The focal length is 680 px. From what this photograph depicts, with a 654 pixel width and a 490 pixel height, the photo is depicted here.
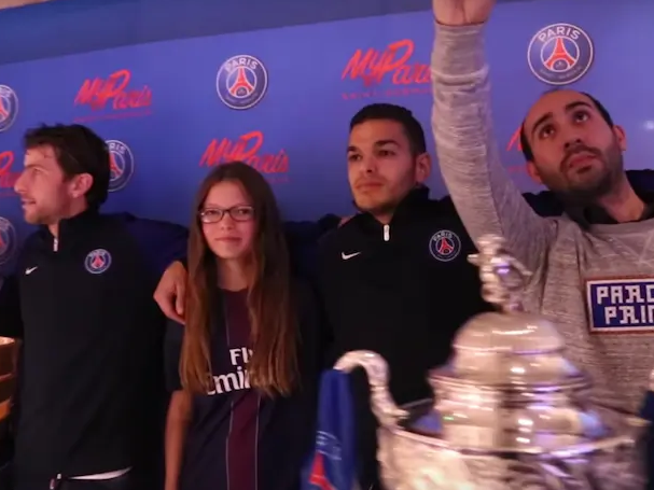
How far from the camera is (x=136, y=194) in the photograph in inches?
80.8

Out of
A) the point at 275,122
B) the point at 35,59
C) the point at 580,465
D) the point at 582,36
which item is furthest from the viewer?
the point at 35,59

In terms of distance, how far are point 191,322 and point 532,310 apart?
2.35ft

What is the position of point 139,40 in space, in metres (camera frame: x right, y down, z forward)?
(-0.57, -0.62, 2.09)

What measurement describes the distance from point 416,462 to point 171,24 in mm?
1793

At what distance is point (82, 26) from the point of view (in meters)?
2.20

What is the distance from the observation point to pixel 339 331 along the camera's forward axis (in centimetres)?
144

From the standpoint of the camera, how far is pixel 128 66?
207 centimetres

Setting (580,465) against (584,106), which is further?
(584,106)

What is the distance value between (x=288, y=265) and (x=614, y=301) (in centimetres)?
71

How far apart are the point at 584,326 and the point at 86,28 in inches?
71.2

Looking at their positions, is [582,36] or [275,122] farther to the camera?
[275,122]

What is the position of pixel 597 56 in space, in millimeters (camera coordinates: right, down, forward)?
(645, -450, 1583)

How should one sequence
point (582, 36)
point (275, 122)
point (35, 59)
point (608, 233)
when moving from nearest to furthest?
1. point (608, 233)
2. point (582, 36)
3. point (275, 122)
4. point (35, 59)

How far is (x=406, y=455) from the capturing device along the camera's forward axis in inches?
22.8

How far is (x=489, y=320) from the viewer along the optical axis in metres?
0.63

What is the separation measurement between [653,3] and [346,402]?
133 cm

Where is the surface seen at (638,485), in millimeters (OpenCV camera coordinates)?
(266, 206, 564)

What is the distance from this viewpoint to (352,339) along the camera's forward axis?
1398 mm

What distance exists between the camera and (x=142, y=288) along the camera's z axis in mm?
1756

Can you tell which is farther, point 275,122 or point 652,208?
point 275,122

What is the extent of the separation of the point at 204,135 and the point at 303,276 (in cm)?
60

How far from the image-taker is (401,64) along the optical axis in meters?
1.75
